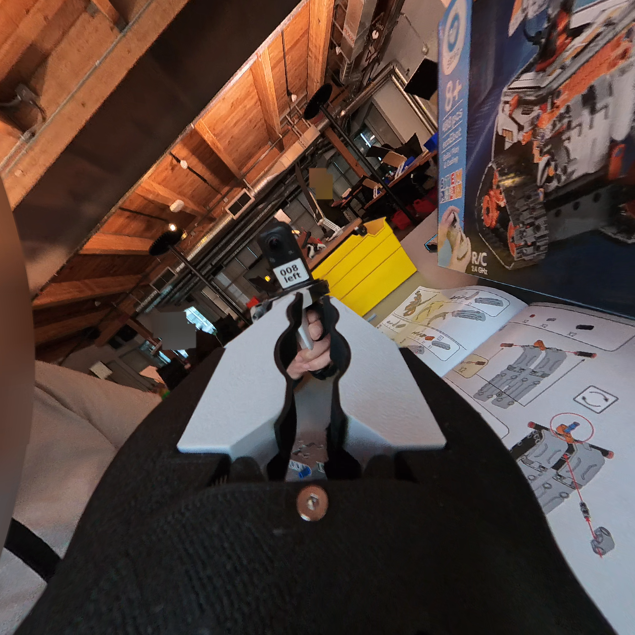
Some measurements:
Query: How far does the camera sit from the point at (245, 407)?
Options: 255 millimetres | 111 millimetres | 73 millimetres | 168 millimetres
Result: 73 millimetres
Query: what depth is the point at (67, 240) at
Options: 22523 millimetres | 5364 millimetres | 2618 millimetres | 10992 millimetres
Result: 2618 millimetres
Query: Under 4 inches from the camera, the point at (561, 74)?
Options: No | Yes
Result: No
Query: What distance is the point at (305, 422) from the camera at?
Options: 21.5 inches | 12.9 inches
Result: 12.9 inches
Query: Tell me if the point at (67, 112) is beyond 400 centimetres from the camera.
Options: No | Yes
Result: No
